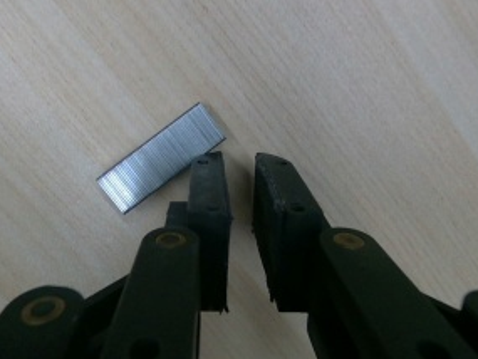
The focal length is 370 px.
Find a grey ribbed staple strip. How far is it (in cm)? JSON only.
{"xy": [187, 140], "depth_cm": 10.8}
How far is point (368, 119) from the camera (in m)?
0.115
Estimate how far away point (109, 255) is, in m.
0.113
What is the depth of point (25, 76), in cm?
10.2
